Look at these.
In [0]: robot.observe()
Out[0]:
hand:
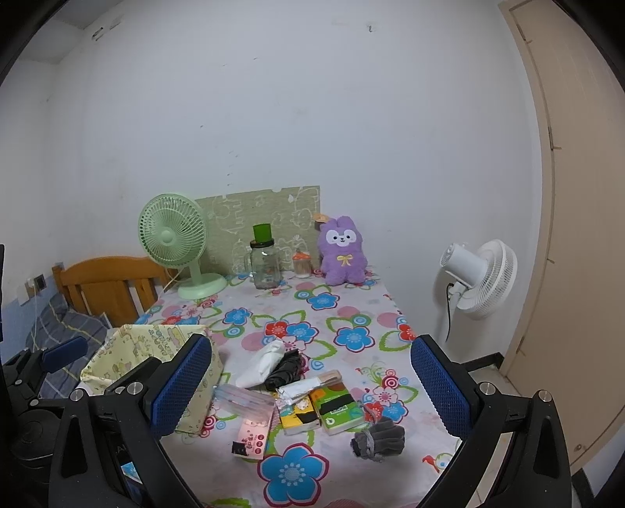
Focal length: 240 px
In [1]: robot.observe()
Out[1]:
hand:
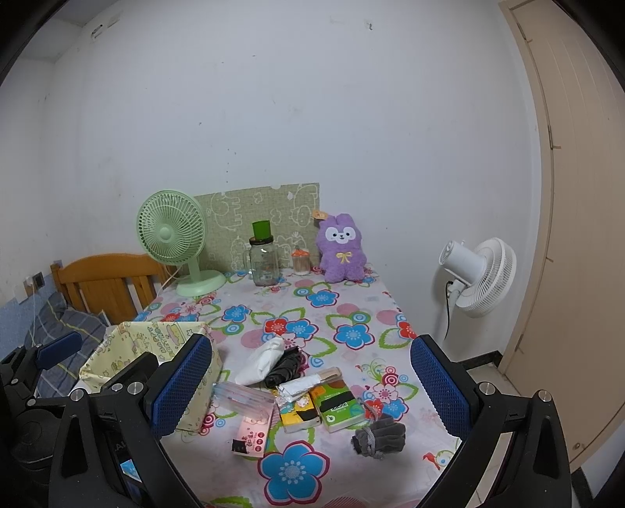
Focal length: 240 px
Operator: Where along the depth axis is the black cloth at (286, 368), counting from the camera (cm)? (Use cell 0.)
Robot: 33 cm
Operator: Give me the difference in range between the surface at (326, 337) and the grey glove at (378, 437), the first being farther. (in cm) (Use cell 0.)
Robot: 26 cm
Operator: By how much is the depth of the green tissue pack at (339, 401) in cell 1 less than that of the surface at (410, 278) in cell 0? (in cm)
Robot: 57 cm
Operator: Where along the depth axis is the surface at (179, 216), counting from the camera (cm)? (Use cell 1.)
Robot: 55 cm
